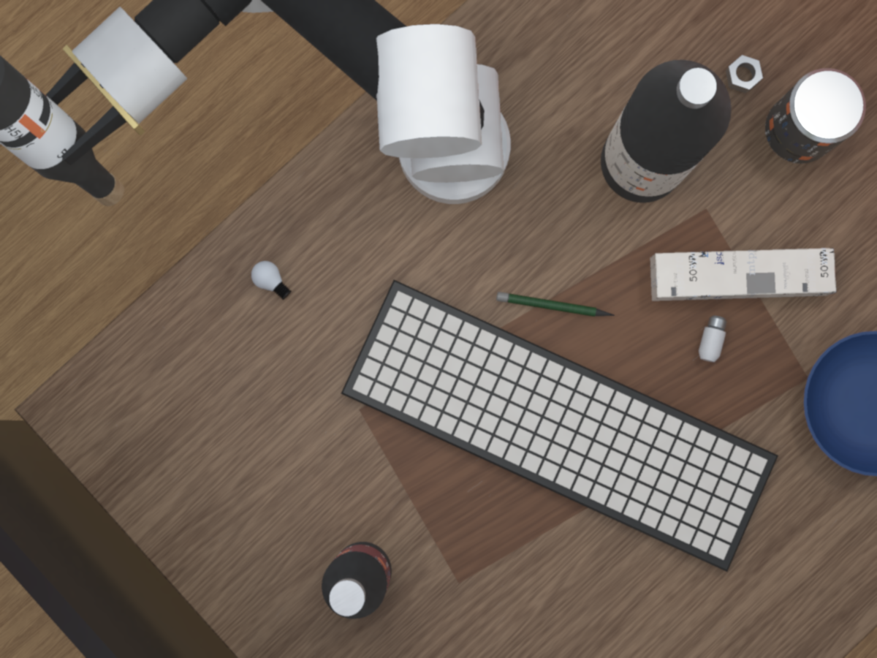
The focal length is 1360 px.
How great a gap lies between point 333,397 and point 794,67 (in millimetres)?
596

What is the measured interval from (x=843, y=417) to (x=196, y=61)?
4.417ft

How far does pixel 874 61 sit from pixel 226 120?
3.924ft

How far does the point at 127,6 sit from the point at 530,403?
4.205ft

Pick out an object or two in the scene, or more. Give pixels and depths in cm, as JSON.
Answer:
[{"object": "nut", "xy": [751, 66], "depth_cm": 142.4}]

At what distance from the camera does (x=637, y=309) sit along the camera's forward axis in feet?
4.645

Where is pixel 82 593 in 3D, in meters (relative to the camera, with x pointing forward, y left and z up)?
(1.226, 0.321, -0.238)

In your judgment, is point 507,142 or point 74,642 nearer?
point 74,642

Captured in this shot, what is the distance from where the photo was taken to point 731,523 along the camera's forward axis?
4.545 ft

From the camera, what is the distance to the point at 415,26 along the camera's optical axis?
3.763ft

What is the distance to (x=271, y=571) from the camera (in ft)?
4.582

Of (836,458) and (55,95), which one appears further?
(836,458)

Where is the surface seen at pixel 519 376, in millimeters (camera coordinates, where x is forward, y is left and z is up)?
(1397, -84, -49)

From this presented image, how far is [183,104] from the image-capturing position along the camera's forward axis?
230.7cm

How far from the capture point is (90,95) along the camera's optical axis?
7.574 ft

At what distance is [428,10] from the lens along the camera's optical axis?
7.606 feet

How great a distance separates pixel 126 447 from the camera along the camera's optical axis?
4.615ft

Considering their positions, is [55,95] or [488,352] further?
[488,352]
